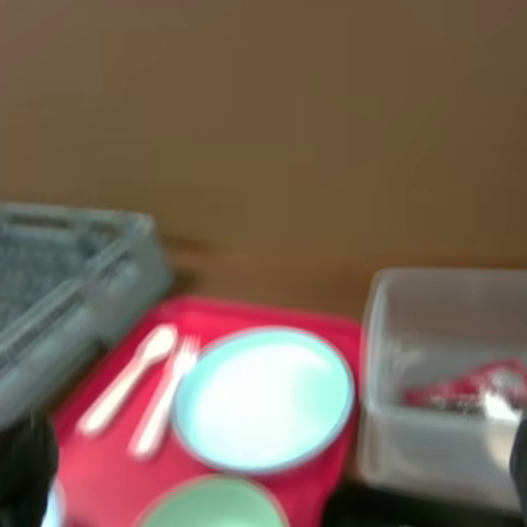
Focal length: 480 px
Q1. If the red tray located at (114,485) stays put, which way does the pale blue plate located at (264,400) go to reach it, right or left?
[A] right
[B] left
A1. [B]

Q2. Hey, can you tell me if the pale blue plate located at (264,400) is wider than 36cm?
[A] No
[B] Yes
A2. [A]

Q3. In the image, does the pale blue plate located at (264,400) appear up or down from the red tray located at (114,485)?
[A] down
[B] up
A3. [B]

